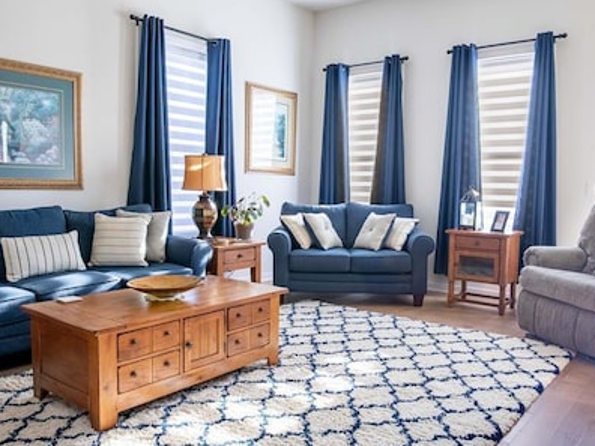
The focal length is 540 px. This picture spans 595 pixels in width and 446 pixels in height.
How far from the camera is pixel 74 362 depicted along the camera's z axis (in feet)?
7.90

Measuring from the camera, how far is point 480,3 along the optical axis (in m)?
5.42

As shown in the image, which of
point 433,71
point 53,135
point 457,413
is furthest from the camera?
point 433,71

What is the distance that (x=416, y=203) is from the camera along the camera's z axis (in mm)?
5944

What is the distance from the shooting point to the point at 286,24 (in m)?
6.13

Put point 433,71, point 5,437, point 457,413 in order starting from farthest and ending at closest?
point 433,71
point 457,413
point 5,437

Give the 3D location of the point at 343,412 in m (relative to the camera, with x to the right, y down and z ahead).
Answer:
(0.21, 0.91, 2.67)

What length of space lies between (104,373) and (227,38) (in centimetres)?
400

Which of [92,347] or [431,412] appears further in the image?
[431,412]

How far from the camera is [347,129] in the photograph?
20.7 ft

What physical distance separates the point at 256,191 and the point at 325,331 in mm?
2271

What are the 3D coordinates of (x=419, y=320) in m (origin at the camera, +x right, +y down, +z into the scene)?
(0.98, 0.79, 4.52)

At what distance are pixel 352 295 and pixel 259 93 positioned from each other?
2371 millimetres

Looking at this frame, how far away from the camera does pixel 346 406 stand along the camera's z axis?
108 inches

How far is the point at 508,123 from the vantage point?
5369mm

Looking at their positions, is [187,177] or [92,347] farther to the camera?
[187,177]

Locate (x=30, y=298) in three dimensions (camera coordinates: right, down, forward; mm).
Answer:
(-1567, 441, 3086)

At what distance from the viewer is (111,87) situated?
442 cm

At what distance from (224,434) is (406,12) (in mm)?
4948

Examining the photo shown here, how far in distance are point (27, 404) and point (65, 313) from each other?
510mm

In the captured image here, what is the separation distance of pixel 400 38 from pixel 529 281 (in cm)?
313

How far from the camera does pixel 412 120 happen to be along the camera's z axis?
19.4 feet

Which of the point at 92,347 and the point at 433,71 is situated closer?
the point at 92,347
